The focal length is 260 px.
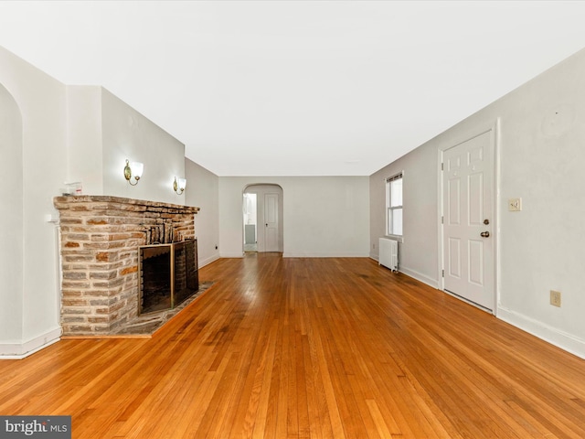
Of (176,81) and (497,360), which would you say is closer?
(497,360)

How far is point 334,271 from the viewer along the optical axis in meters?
5.60

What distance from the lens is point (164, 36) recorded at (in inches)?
71.5

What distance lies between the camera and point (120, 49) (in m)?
1.99

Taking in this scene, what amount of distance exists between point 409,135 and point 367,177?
357 centimetres

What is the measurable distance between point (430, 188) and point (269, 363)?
3719 millimetres

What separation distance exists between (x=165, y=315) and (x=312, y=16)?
314cm

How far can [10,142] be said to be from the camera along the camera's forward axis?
2.12 metres

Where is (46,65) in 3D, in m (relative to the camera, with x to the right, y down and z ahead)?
(-2.12, -1.33, 2.21)

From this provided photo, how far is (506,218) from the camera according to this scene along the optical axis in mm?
2785

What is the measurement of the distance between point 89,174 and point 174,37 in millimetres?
1615

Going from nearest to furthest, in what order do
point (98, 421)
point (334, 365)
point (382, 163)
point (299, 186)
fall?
point (98, 421) → point (334, 365) → point (382, 163) → point (299, 186)

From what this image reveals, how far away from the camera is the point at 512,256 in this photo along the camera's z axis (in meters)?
2.72

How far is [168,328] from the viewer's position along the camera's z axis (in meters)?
2.67

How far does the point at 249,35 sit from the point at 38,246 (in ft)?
8.23

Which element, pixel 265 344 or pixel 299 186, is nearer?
pixel 265 344

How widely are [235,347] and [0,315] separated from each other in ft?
6.28

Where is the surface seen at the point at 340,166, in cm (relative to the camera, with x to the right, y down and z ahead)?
(115, -126, 617)

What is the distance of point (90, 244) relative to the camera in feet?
8.09

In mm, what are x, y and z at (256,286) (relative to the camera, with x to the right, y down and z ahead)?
(-610, 1135, 4340)

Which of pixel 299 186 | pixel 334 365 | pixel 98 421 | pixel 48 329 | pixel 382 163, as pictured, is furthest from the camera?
pixel 299 186

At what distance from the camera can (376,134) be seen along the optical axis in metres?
3.93

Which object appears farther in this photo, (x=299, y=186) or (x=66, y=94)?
(x=299, y=186)
